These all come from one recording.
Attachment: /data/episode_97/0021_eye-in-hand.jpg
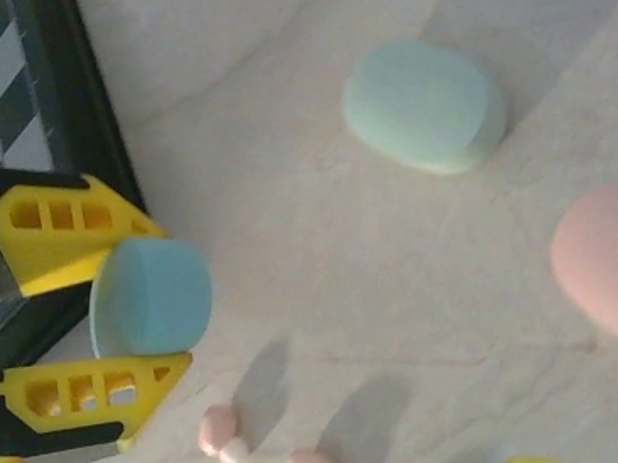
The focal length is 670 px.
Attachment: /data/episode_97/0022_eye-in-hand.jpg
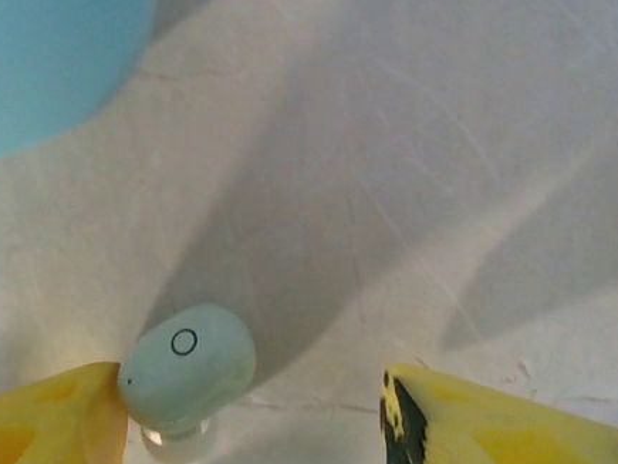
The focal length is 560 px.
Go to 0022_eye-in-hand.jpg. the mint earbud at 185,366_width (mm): 22
